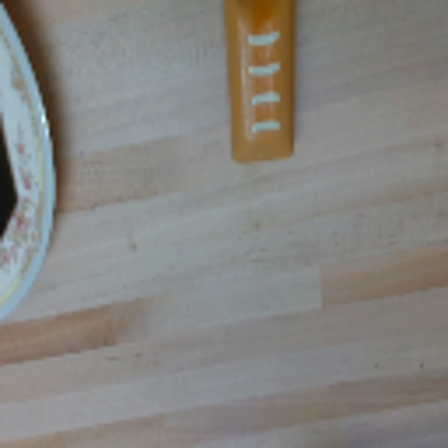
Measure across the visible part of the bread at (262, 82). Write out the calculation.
Actual size ≈ 4.5 cm
Edges: (229, 82), (292, 82)
Size in the image = 292 − 229 = 63 px
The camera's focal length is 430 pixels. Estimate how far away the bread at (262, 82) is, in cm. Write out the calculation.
Depth = focal length × actual size ÷ size in the image = 430 × 4.5 ÷ 63 = 30.7 cm
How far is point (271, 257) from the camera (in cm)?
38.2
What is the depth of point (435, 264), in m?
0.39
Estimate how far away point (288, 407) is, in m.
0.45
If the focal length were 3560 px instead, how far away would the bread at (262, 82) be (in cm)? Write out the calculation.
Depth = focal length × actual size ÷ size in the image = 3560 × 4.5 ÷ 63 = 254.3 cm
